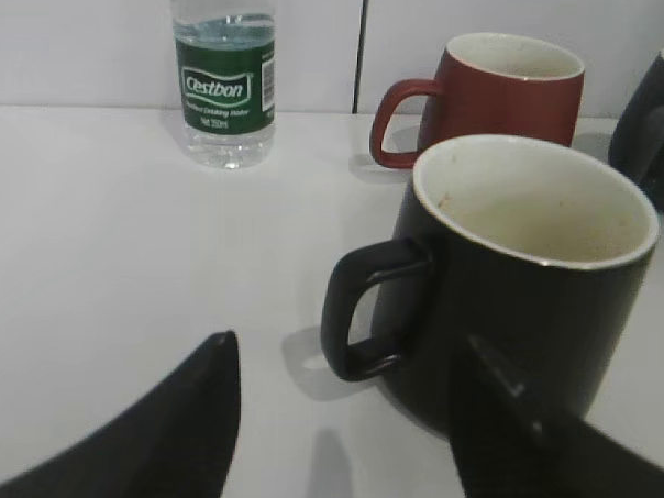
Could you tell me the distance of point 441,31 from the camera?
0.40m

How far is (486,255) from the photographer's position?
0.550 ft

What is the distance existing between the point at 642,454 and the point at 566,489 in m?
0.17

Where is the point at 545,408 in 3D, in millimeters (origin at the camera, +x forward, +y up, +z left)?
(87, -25, -33)

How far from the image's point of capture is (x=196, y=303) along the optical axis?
0.824ft

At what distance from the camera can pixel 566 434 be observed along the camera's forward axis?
3.12 inches

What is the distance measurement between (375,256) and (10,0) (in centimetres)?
34.1

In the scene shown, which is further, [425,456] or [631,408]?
[631,408]

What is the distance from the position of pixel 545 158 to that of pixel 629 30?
0.937 ft

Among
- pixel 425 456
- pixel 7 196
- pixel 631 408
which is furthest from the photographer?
pixel 7 196

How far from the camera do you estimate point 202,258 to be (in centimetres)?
27.8

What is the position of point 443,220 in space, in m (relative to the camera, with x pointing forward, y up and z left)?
(0.172, 0.009, -0.036)

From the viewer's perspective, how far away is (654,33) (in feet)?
1.39

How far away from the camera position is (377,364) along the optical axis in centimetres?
20.0

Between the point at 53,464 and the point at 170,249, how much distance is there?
0.715ft

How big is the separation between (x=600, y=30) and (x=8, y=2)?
0.43 m

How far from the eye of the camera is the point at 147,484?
0.07 metres

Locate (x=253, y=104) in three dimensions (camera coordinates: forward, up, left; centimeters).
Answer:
(32.5, 8.7, 4.8)

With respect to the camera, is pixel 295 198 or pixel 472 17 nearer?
pixel 295 198

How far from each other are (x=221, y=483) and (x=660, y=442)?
178 millimetres

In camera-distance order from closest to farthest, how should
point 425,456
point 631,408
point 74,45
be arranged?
point 425,456, point 631,408, point 74,45

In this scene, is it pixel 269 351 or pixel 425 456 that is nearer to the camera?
pixel 425 456

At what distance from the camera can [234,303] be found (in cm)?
25.3
